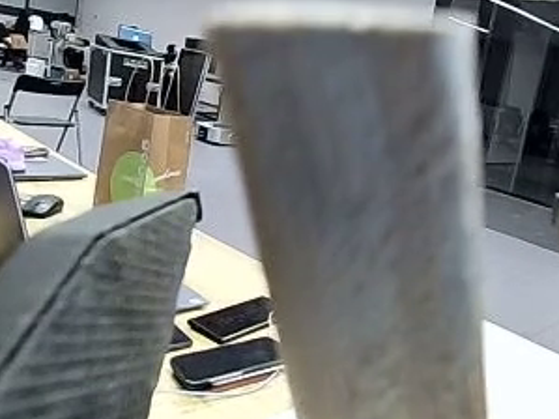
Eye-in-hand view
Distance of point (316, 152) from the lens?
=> 7.1cm
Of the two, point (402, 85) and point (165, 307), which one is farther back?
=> point (165, 307)
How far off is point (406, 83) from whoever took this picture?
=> 6.8cm
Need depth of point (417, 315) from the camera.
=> 8.1cm
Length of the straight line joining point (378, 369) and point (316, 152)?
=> 3.6cm
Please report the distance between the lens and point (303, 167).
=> 7.2cm
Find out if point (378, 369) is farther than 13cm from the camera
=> nope
